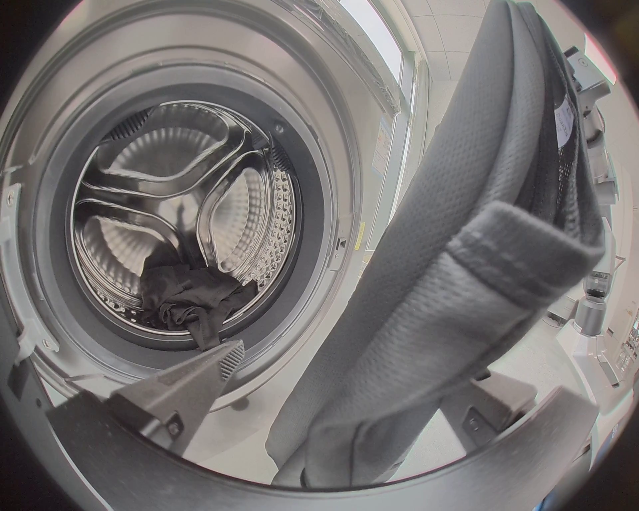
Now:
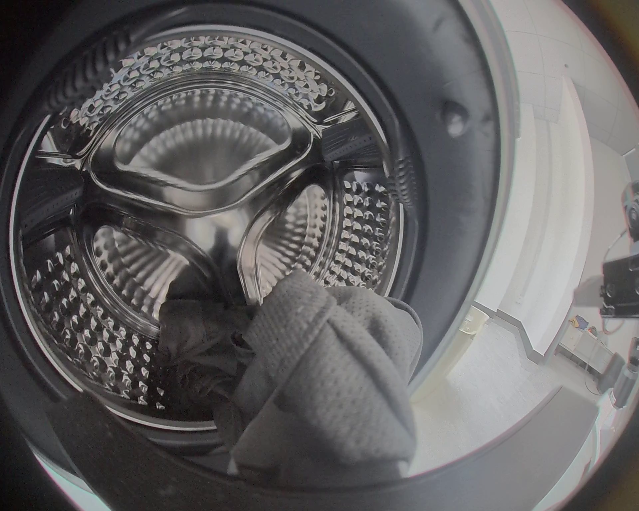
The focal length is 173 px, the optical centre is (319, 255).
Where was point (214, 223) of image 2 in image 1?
[176, 204]
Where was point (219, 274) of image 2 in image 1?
[184, 242]
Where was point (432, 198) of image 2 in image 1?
[292, 163]
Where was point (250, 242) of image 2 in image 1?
[204, 215]
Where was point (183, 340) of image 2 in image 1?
[162, 290]
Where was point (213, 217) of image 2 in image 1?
[175, 199]
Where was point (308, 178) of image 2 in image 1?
[244, 163]
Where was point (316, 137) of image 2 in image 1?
[247, 132]
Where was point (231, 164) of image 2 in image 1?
[185, 159]
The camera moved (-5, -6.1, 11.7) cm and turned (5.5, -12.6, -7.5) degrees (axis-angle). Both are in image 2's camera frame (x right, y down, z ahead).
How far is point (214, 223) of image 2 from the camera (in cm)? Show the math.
In image 1: (176, 204)
Lens distortion: too large to triangulate
Depth ~ 23.6 cm
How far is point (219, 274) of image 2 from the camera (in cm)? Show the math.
In image 1: (184, 242)
Lens distortion: too large to triangulate
Depth ~ 27.2 cm
